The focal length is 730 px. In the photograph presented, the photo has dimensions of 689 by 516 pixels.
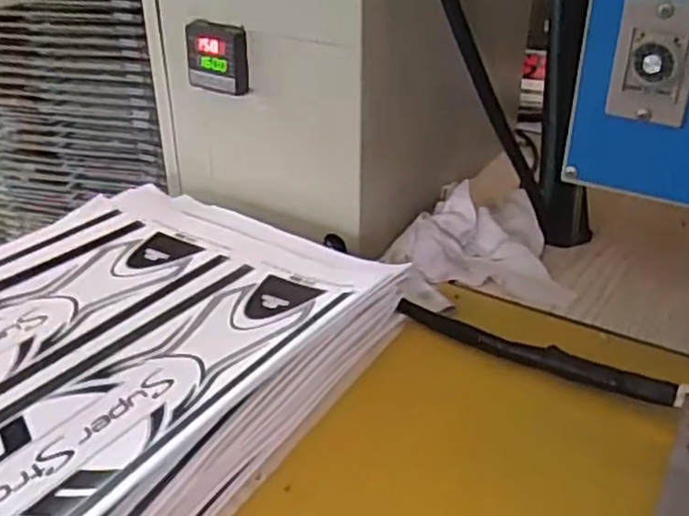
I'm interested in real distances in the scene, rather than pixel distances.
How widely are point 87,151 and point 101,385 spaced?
1.46 m

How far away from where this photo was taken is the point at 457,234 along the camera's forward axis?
2.155 feet

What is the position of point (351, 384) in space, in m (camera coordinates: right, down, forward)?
(0.005, 0.087, 0.501)

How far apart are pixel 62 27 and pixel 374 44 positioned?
135.8 centimetres

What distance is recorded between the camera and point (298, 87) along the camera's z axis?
574 millimetres

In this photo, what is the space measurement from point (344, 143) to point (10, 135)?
148.7 centimetres

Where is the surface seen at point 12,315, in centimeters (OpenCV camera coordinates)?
(-21.3, 3.7, 48.4)

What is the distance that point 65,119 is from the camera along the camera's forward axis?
1747 mm

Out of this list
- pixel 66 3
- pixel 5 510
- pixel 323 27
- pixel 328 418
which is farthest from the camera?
pixel 66 3

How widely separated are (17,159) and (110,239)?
4.613 feet

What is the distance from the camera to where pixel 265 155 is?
0.62 metres

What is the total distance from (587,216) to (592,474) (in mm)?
331

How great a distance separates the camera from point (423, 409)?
1.593ft

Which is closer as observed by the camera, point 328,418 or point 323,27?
point 328,418

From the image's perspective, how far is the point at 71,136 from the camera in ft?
5.77

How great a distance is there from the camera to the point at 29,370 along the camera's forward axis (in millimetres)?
440

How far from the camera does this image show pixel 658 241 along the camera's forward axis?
26.68 inches

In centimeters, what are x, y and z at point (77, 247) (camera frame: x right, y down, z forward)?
(-19.9, -0.8, 56.0)

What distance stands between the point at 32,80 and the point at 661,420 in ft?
5.39

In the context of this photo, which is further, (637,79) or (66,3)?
(66,3)

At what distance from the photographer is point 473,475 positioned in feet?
1.45

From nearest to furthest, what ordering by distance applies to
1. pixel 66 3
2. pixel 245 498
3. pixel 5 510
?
pixel 5 510 < pixel 245 498 < pixel 66 3

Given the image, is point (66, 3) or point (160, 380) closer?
point (160, 380)
